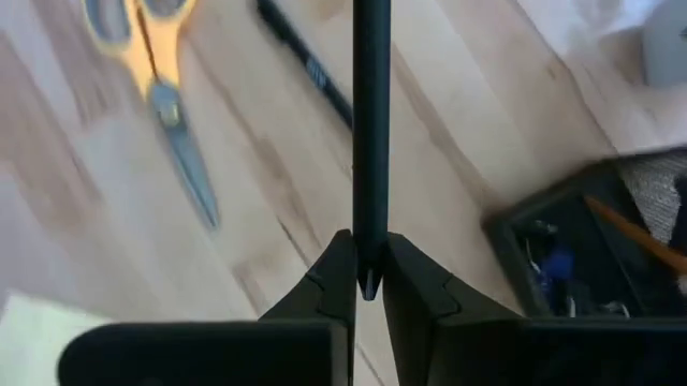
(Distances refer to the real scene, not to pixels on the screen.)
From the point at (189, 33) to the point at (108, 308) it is 0.187 meters.
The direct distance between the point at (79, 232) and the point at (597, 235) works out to 0.338 meters.
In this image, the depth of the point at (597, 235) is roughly 0.229 meters.
